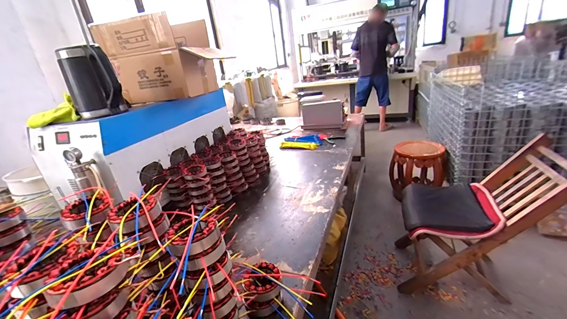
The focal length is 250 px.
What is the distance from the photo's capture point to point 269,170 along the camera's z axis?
1.33 metres

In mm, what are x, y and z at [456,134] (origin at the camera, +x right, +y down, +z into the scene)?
(963, -139, 1413)

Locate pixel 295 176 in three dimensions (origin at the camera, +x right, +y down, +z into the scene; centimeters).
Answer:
(5.7, 8.2, 119.5)

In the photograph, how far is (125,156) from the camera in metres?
0.86

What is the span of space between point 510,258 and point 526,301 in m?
0.24

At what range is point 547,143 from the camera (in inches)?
40.12

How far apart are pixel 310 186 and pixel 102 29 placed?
1.03 metres

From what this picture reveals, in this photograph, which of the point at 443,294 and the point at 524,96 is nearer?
the point at 443,294

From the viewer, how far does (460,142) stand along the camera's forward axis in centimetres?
138.1

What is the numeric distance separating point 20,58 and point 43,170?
746 millimetres

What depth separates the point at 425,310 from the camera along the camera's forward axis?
1.06 meters

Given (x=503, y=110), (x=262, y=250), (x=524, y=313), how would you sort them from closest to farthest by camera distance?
(x=262, y=250) < (x=524, y=313) < (x=503, y=110)

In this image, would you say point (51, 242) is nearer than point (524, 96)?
Yes

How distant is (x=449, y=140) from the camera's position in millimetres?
1543

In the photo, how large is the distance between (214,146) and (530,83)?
5.754ft

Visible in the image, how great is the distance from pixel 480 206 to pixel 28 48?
2.24m

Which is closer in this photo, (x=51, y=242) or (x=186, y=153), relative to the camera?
(x=51, y=242)

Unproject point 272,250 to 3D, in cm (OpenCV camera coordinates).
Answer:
(-3.4, 26.7, 74.9)

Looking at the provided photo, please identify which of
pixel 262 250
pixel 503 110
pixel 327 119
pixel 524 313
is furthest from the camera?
pixel 327 119

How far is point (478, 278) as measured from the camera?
103.8 centimetres

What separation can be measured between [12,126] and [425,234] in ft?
6.33

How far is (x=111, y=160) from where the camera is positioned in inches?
31.94

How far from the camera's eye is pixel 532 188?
945mm
